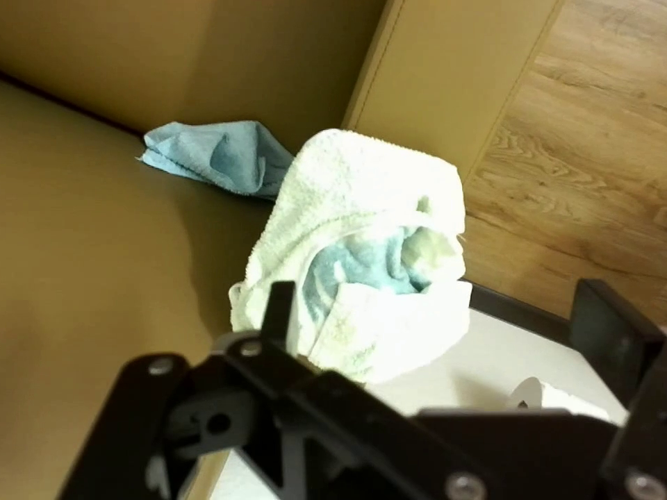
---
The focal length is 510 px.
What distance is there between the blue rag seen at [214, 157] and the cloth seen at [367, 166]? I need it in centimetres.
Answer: 33.5 cm
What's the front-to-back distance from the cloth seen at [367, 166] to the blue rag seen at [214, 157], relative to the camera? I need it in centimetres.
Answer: 28.7 cm
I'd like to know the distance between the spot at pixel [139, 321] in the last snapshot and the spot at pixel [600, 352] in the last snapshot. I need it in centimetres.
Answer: 35.2 cm
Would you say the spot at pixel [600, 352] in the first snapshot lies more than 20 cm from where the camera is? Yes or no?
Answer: no
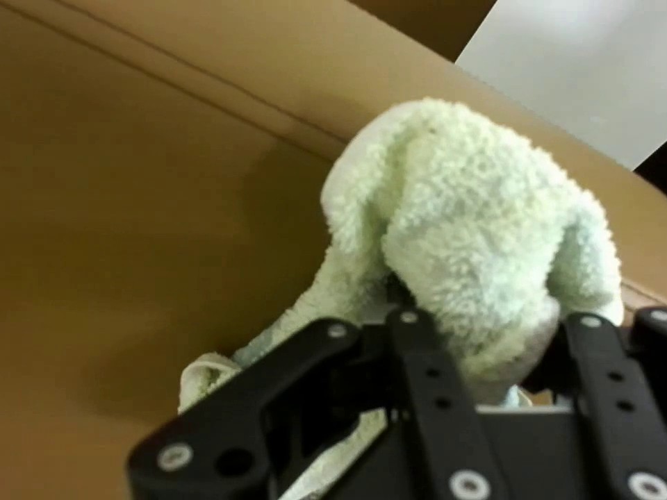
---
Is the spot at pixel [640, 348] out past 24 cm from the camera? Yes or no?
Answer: no
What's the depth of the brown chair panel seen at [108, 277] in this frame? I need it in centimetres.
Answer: 18.0 cm
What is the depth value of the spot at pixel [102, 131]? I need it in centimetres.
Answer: 14.9 cm
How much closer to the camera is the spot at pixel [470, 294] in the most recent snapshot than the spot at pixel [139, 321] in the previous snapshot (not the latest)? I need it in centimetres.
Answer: 28.3 cm
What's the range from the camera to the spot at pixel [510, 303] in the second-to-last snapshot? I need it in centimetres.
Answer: 122.4 cm
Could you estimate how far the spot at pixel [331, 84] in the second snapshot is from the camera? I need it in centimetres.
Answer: 16.4 cm
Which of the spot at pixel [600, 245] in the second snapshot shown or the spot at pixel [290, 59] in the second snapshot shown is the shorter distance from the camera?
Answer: the spot at pixel [600, 245] in the second snapshot shown
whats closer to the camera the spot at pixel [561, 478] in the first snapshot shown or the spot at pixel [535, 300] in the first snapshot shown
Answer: the spot at pixel [561, 478] in the first snapshot shown
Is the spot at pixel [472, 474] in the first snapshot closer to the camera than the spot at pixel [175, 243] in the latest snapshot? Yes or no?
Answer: yes
